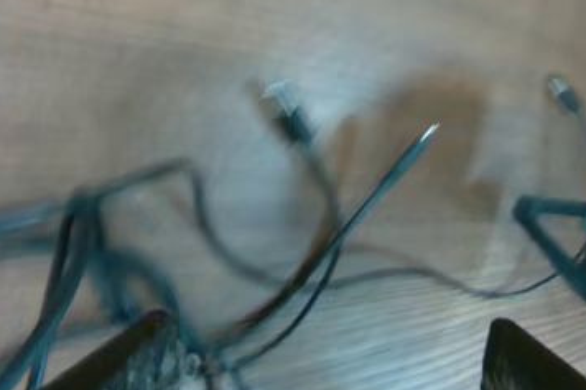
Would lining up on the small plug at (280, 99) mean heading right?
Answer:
no
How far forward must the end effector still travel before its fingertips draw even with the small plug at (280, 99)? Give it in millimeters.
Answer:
165
